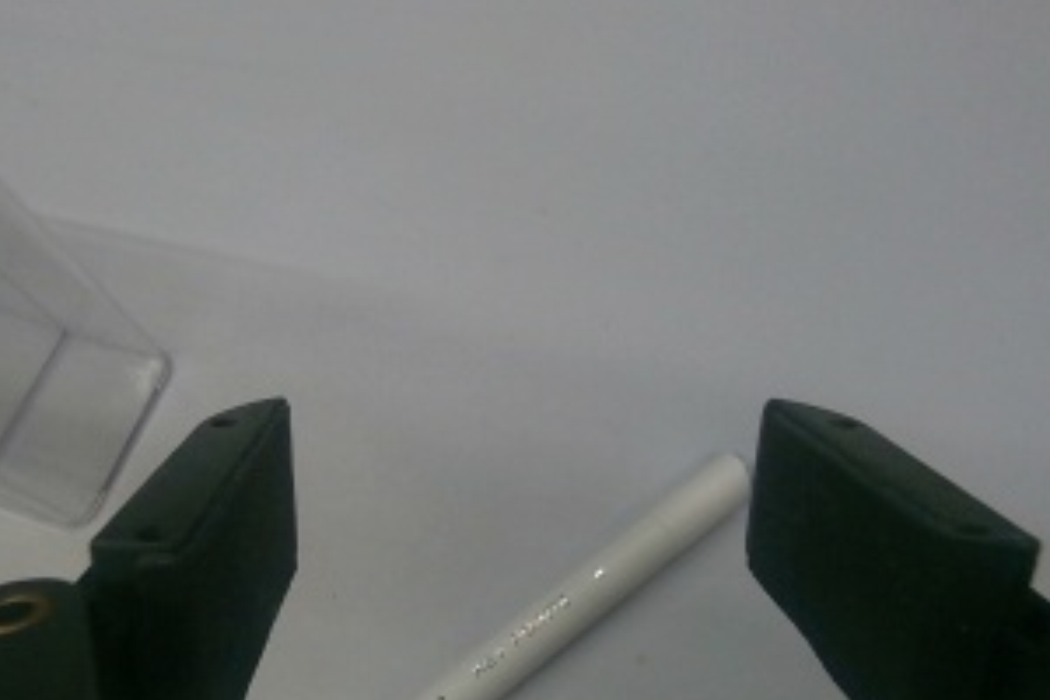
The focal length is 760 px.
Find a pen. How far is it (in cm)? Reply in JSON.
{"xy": [544, 642], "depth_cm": 17.8}
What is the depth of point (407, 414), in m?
0.220
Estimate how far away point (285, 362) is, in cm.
23.3
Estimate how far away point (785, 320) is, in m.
0.215
